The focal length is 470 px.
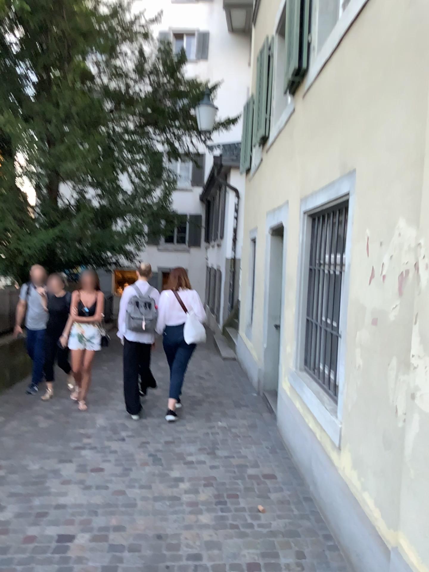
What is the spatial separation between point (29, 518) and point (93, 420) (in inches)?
76.5

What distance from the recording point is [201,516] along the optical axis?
2.91m

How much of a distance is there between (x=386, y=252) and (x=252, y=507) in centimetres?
186

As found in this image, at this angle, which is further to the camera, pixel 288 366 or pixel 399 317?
pixel 288 366

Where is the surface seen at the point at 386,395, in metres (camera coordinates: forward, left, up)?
(2.12, -0.77, -0.52)

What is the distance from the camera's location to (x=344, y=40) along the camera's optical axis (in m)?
2.95

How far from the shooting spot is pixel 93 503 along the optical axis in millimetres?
3064

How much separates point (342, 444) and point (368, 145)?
167 cm

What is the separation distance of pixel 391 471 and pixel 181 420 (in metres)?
3.08

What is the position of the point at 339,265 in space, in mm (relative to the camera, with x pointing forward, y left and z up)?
(3209, -854, 94)

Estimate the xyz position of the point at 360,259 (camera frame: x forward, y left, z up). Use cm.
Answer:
(257, -79, 11)

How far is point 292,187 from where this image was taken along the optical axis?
443cm

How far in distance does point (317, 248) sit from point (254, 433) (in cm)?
185

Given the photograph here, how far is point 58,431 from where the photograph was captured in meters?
4.44

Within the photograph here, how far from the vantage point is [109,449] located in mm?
4000

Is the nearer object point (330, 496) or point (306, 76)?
point (330, 496)

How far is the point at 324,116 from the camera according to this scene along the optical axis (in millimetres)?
3369

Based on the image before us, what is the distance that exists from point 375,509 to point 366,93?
206cm

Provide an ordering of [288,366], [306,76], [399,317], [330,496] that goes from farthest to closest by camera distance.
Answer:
[288,366], [306,76], [330,496], [399,317]

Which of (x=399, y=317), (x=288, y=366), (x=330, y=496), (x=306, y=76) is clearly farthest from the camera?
(x=288, y=366)

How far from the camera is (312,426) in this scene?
3.34 metres

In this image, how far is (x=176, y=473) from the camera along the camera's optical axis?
351 cm
